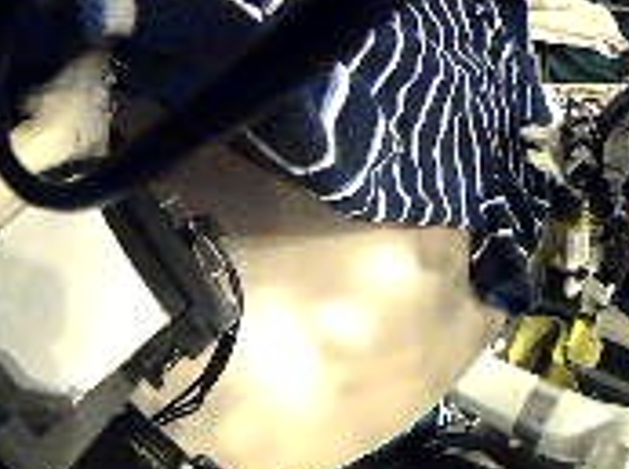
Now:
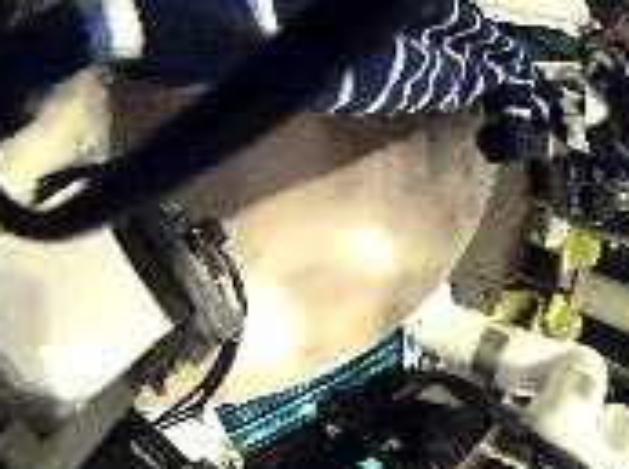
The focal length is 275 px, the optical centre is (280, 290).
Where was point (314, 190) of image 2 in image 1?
[375, 250]
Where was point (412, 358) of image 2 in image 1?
[446, 416]
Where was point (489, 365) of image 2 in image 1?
[533, 431]
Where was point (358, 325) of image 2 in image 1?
[405, 401]
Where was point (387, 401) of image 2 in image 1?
[416, 460]
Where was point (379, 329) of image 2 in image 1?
[426, 400]
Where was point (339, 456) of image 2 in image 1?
out of view
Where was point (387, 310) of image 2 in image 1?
[437, 380]
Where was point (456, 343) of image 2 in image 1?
[499, 404]
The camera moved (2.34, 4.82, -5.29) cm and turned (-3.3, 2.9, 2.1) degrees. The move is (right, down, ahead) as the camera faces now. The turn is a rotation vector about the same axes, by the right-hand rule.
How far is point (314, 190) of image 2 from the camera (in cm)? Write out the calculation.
In image 1: (375, 250)
Lens distortion: small
With the camera's turn undone = (375, 250) rotated by (3.3, -2.9, -2.1) degrees = (359, 231)
Disparity in x = 359 − 314 = 45 px
Pixels from centre = 359 − 280 = 79 px
Depth = (focal length × move right − pixels from centre × move ahead) / disparity = (275 × 2.34 − 79 × (-5.29)) / 45 = (643.5 − (-417.91)) / 45 = 1061.41 / 45 = 23.6 cm
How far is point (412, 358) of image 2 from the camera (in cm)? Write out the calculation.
In image 1: (446, 416)
Lens distortion: too large to triangulate
Depth by eye ≈ 47.3 cm
